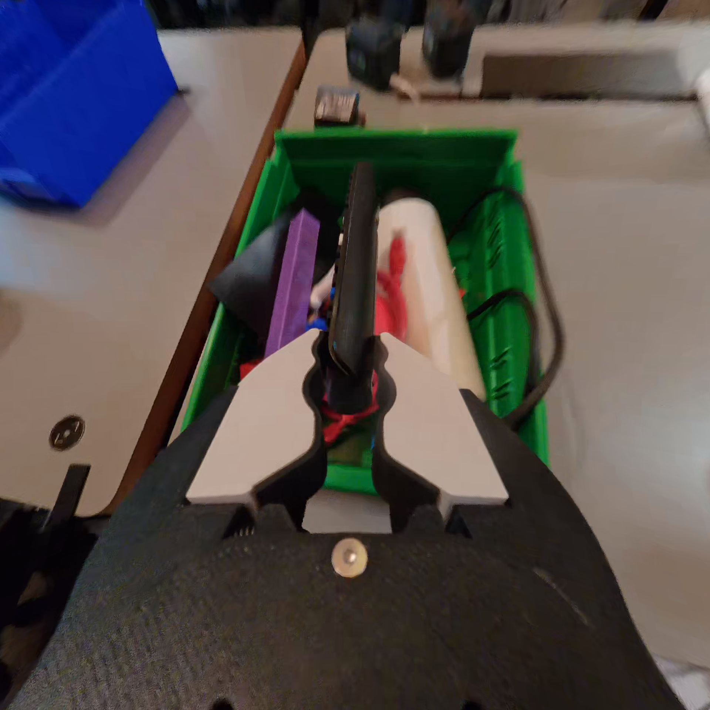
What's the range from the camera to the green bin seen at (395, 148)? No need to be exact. It's roughly 11 inches from the lens.
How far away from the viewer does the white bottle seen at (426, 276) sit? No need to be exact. Depth: 9 inches.
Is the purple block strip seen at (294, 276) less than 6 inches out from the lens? No
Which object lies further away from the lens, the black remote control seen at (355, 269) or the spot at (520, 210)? The spot at (520, 210) is farther.
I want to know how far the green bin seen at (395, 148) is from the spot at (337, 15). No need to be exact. I get 88 inches.
